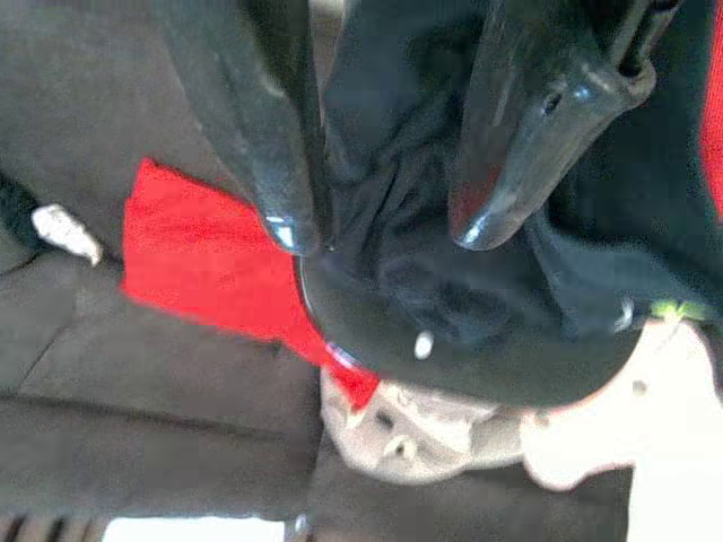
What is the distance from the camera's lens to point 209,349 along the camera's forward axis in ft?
3.19

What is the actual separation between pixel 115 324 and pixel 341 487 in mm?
605

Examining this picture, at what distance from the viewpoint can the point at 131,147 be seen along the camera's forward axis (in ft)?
2.13

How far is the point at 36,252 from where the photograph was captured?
86.4 centimetres

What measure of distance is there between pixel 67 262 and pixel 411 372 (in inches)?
31.99

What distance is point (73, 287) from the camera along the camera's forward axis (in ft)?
3.00

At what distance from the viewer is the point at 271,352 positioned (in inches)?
39.96

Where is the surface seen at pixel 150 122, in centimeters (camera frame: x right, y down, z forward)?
(-29.2, -21.1, 61.8)

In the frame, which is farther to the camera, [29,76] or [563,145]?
[29,76]

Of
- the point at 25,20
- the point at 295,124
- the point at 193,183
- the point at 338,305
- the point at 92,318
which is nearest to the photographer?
the point at 295,124

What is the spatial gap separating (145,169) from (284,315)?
34.1 cm

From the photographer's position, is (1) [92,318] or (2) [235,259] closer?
(2) [235,259]

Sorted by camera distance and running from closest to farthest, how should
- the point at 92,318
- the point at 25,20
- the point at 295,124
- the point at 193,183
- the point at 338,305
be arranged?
the point at 295,124, the point at 338,305, the point at 25,20, the point at 193,183, the point at 92,318

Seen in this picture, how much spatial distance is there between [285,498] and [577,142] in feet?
3.64

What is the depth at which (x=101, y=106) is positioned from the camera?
59.6 cm

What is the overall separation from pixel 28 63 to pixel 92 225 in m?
0.32

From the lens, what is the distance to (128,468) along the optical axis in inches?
37.10

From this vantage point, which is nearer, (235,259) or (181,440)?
(235,259)

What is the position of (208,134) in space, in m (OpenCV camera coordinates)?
(-0.022, -0.020, 0.063)

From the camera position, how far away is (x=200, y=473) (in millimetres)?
970

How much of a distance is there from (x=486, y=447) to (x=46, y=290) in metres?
0.95

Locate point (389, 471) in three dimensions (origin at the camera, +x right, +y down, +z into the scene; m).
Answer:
(0.055, 0.419, 0.967)

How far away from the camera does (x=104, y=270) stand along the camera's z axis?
928 mm
